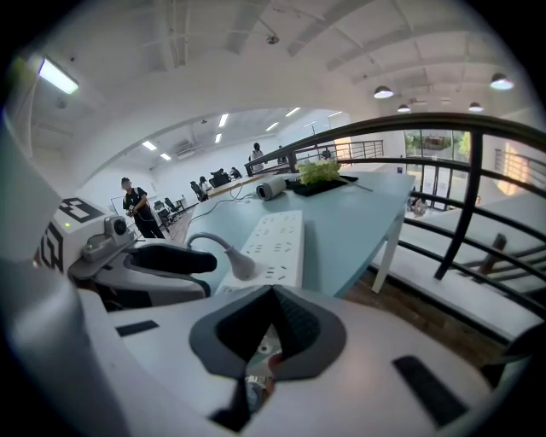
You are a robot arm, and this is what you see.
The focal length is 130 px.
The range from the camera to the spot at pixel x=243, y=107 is 200 cm.
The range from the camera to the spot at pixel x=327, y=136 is 78 cm.
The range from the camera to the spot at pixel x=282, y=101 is 232 cm.
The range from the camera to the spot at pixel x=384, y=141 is 399 cm.
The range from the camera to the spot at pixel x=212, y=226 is 41 cm.
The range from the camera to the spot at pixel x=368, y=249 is 15 cm.
